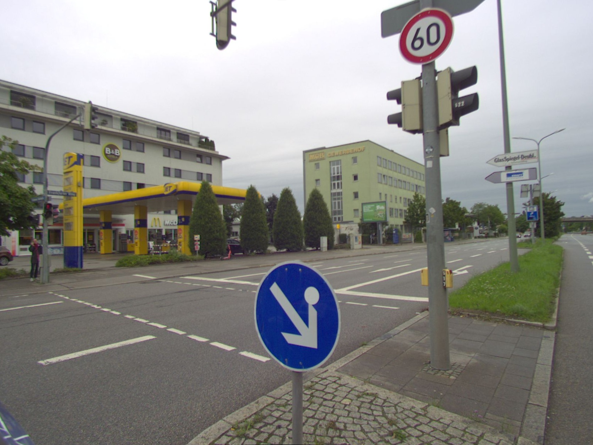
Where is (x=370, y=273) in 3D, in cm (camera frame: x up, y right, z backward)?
(-205, 307, -1556)

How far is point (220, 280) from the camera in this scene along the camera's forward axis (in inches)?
584

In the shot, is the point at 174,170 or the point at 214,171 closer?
the point at 174,170

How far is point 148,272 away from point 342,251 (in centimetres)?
2331

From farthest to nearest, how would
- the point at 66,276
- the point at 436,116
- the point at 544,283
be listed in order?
the point at 66,276 > the point at 544,283 > the point at 436,116

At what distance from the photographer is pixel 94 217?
4447 centimetres

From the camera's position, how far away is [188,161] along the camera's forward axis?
185ft

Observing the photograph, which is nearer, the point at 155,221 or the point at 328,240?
the point at 328,240

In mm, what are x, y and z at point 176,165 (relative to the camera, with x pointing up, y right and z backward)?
(8323, -17926, -54714)

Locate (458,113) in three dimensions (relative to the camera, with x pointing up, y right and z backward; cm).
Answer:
(109, 166, -386)

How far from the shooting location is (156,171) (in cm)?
5190

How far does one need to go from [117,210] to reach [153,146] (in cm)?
1687

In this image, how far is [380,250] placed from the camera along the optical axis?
41.1m

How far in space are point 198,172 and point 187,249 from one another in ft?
96.7

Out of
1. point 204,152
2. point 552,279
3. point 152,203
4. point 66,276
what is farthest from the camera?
point 204,152

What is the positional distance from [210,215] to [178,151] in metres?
33.6

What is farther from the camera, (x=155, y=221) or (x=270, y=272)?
(x=155, y=221)

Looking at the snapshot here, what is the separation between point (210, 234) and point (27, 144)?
2860cm

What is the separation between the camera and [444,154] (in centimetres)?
408

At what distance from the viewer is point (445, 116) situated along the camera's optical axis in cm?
406

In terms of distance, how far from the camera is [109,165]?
46.3 meters

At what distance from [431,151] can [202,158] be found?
5806cm

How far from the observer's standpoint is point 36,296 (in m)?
11.9
